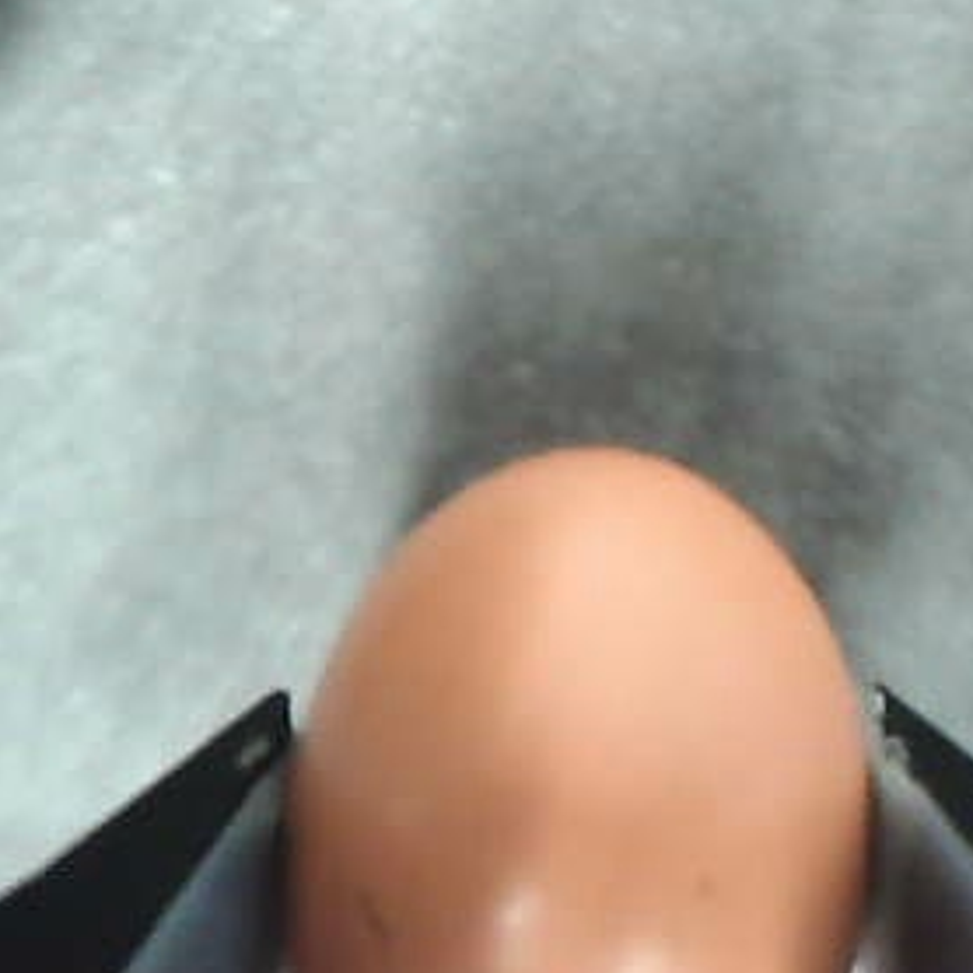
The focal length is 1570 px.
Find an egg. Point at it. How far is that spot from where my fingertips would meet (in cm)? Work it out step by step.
Where the fingertips would meet: at (575, 734), depth ≈ 13.4 cm
Egg: at (575, 792), depth ≈ 9.8 cm
Forward = object depth - fingertip depth = 9.8 - 13.4 = -3.6 cm
Right of the fingertips ≈ 0.0 cm
Down from the fingertips ≈ -0.3 cm
Total distance = √(forward² + right² + down²) = √((-3.6)² + 0.0² + (-0.3)²) = 3.6 cm
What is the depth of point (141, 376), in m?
0.146
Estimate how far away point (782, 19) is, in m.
0.135
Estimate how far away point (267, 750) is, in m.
0.117
